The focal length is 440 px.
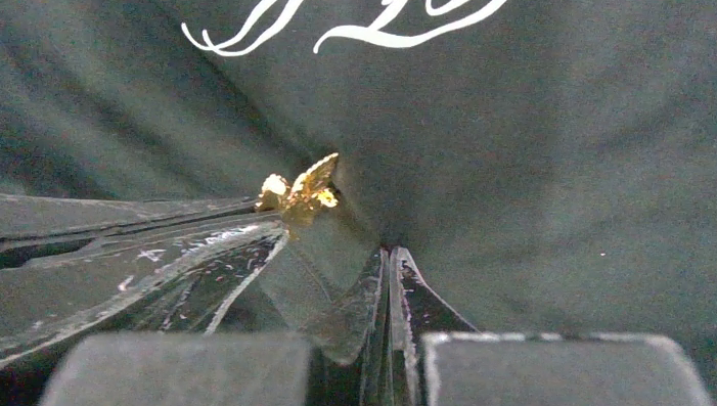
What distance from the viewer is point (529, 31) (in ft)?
0.52

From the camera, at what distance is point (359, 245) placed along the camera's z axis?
0.624ft

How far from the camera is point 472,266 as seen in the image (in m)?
0.18

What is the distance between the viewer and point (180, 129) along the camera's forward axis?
0.652 feet

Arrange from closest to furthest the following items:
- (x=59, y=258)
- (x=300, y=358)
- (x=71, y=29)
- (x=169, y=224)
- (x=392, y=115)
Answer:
(x=300, y=358)
(x=59, y=258)
(x=169, y=224)
(x=392, y=115)
(x=71, y=29)

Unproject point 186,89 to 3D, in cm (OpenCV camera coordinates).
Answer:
(-7.3, -4.8, 19.4)

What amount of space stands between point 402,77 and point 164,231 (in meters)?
0.10

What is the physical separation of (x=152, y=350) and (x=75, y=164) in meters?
0.21

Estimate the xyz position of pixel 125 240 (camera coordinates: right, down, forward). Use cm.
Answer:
(-5.5, 0.9, 10.9)

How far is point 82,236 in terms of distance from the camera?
0.10m

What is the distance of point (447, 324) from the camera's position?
0.08 metres

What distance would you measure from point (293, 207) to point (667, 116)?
139 millimetres

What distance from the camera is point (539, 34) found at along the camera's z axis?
0.16 meters

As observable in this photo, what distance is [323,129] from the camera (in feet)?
0.60

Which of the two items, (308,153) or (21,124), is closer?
(308,153)

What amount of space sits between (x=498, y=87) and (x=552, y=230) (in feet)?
0.20

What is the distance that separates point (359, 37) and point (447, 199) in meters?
0.07

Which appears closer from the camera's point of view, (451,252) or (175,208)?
(175,208)

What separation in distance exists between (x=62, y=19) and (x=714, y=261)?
0.28 metres

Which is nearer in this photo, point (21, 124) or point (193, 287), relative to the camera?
point (193, 287)

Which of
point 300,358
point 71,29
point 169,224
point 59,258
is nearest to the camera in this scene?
point 300,358

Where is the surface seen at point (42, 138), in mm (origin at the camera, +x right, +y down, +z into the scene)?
(-143, -29, 211)

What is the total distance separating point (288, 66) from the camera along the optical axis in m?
0.18
